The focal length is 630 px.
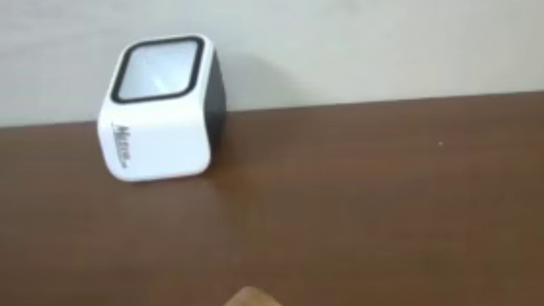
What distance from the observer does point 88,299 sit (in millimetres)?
434

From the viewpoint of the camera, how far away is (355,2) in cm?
59.2

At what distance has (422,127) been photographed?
56.0 cm

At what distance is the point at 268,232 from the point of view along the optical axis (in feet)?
1.511

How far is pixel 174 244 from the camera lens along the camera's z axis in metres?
0.473

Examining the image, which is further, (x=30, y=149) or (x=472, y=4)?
(x=30, y=149)

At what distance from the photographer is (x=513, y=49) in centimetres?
57.5

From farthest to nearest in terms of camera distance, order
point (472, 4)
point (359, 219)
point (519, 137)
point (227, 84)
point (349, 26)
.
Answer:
1. point (227, 84)
2. point (349, 26)
3. point (472, 4)
4. point (519, 137)
5. point (359, 219)

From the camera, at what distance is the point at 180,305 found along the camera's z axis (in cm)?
40.9

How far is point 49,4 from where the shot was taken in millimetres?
671

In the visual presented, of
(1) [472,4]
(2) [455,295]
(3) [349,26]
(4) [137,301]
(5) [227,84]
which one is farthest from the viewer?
(5) [227,84]

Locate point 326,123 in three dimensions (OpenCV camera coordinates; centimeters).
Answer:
(5.4, -2.8, 60.6)

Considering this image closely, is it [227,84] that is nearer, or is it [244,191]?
[244,191]

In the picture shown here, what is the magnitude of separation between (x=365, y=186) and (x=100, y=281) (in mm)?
200

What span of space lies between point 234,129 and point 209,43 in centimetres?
8.7

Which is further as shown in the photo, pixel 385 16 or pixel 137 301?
pixel 385 16

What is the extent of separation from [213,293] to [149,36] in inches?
13.09

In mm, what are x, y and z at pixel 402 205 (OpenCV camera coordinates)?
(96, 39, 456)

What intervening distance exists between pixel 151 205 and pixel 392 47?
265mm

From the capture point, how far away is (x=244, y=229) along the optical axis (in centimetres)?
47.3

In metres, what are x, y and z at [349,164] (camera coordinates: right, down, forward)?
(0.066, 0.010, 0.526)

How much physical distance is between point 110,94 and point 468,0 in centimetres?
32.8

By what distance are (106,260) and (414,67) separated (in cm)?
32.8
